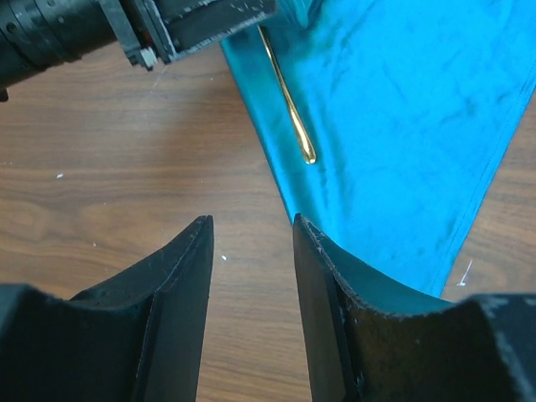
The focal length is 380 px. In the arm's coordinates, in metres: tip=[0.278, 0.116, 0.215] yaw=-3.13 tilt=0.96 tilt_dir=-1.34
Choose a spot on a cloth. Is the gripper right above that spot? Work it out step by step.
Cloth: pixel (416, 56)
Spot straight below the gripper: (319, 210)
Gap right in the picture ≈ 0.085 m
Gap up in the picture ≈ 0.131 m
Picture right, in the arm's axes = (cos(yaw), sin(yaw)) = (cos(-3.13), sin(-3.13)) = (-1.000, -0.012)
Picture up, in the arm's axes = (-sin(yaw), cos(yaw)) = (0.012, -1.000)
Move = gap right · picture right + gap up · picture up = 0.085 · (-1.000, -0.012) + 0.131 · (0.012, -1.000) = (-0.083, -0.132) m
Target = tip + move = (0.278, 0.116) + (-0.083, -0.132) = (0.195, -0.016) m
Length of the move = √((-0.083)² + (-0.132)²) = 0.156 m
Lined up (within 0.02 m)? 0.156 ≥ 0.02, so no
